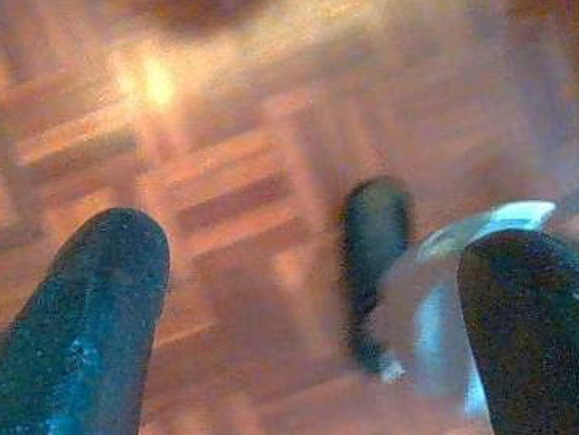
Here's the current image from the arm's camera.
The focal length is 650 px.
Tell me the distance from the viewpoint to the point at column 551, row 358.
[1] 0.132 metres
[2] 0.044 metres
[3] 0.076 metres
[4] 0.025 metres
3
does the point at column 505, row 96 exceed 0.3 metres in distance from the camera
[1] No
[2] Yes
2
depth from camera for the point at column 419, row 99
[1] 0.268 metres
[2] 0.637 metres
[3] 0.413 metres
2
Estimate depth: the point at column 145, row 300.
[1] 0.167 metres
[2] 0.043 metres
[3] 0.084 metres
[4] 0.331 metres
3
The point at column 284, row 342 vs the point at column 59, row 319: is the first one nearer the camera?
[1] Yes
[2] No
2
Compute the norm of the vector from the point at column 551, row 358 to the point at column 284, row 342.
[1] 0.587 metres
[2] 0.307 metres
1
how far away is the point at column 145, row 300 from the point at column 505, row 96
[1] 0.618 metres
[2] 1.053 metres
1
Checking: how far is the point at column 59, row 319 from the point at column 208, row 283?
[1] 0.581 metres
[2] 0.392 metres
1
